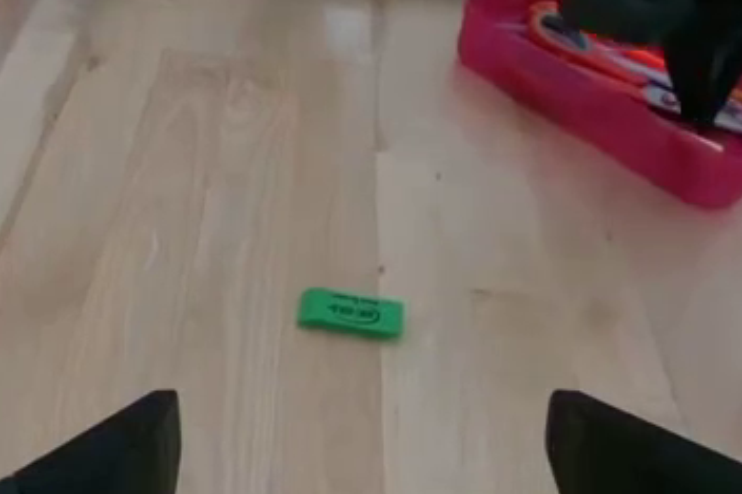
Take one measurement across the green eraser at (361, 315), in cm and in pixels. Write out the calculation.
True span: about 5.0 cm
Edge pixels: (299, 305), (404, 322)
Span in the image = sqrt((404 - 299)^2 + (322 - 305)^2) = 106 px
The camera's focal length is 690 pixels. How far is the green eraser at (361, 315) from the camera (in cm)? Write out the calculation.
Distance = focal length * true span / span in the image = 690 * 5.0 / 106 = 32.5 cm
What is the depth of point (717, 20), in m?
0.335
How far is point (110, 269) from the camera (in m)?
0.332
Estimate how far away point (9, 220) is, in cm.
34.5
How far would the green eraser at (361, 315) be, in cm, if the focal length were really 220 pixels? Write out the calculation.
Distance = focal length * true span / span in the image = 220 * 5.0 / 106 = 10.4 cm
